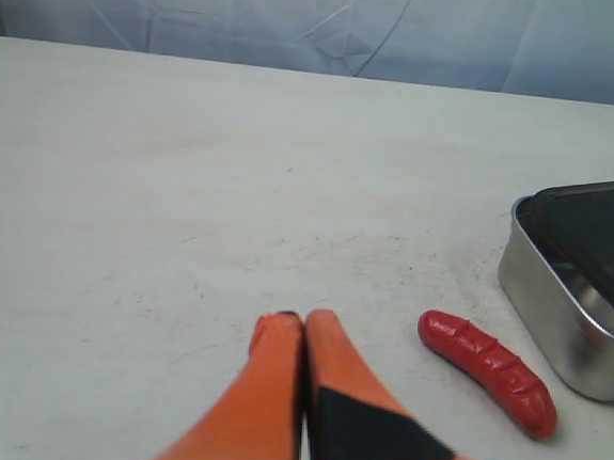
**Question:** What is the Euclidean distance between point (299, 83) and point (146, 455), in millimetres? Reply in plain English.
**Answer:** The distance is about 476 millimeters.

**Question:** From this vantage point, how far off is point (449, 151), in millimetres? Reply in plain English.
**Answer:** It's roughly 564 millimeters from the lens.

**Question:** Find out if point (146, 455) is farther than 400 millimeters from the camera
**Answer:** no

